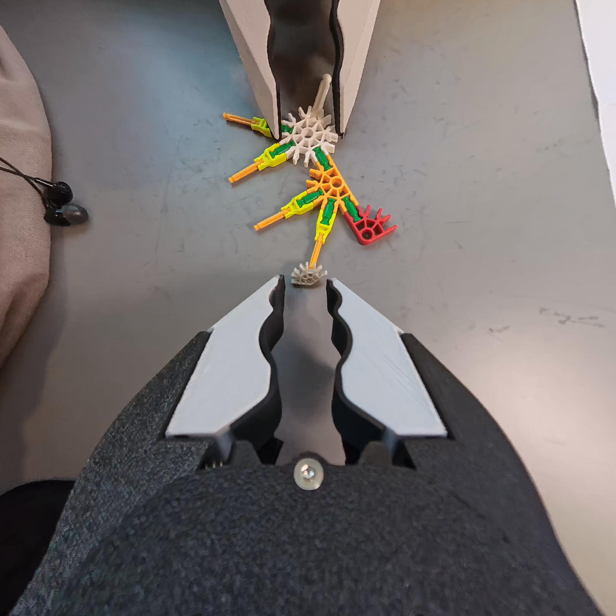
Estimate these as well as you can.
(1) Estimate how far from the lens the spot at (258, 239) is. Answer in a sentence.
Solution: The distance between the lens and the spot at (258, 239) is 0.166 metres.
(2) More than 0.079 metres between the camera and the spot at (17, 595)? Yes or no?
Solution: Yes.
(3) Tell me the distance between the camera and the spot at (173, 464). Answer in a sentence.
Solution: The distance from the camera to the spot at (173, 464) is 0.057 metres.
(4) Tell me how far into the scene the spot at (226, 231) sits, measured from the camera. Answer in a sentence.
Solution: The depth of the spot at (226, 231) is 0.167 metres.
